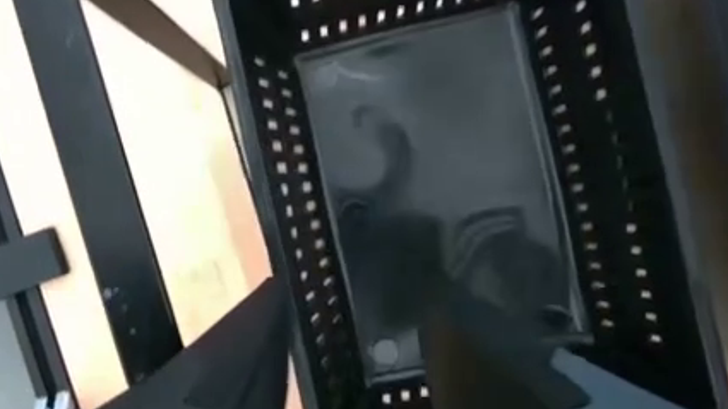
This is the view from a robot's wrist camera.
**Question:** Would you say the point at (463, 260) sits under 60 centimetres away from the camera? (Y/N)
**Answer:** Y.

**Question:** Compare the point at (89, 214) with the black basket near (451, 183): which one is closer to the camera?
**Answer:** The point at (89, 214).

**Question:** Is the point at (523, 257) at a shallower depth than the point at (35, 279)? (Y/N)
**Answer:** Y.

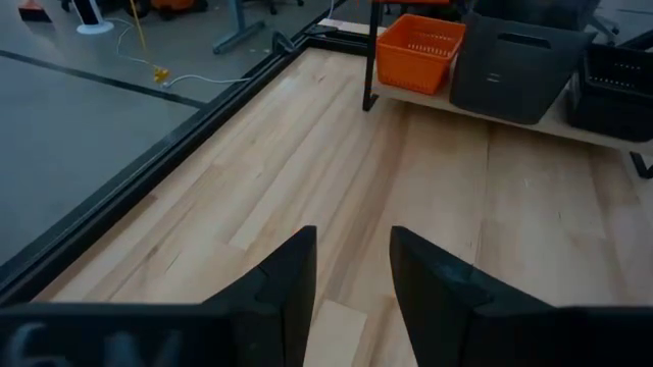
**Question:** Would you say the point at (496, 90) sits under 110 centimetres away from the camera? (Y/N)
**Answer:** Y.

**Question:** Compare the shelf near (556, 125) with the point at (47, 159): which one is closer to the camera?
**Answer:** The shelf near (556, 125).

**Question:** Is the point at (63, 66) at a shallower depth than the point at (629, 46)? (Y/N)
**Answer:** N.

